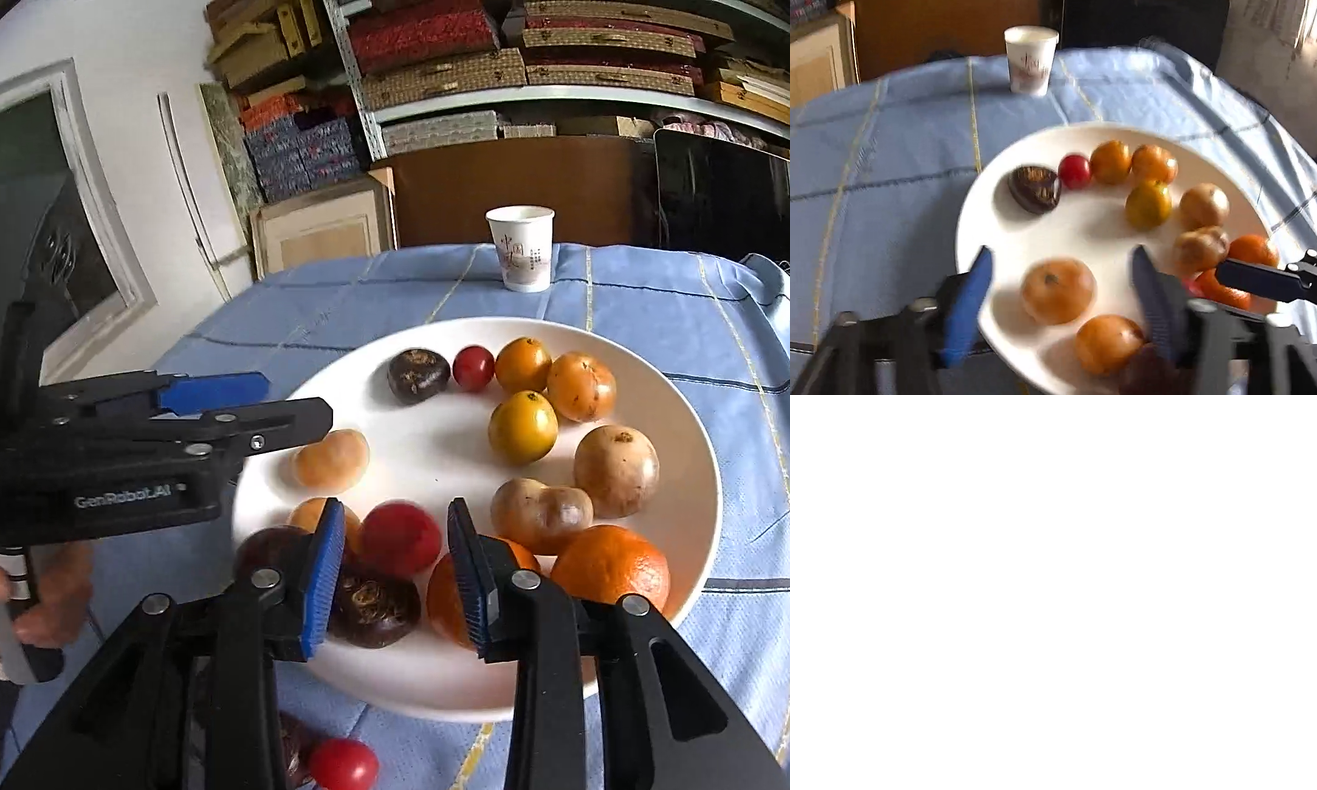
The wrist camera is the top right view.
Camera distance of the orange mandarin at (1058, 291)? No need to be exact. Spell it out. Six inches.
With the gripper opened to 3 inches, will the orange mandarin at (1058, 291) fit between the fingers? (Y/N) Y.
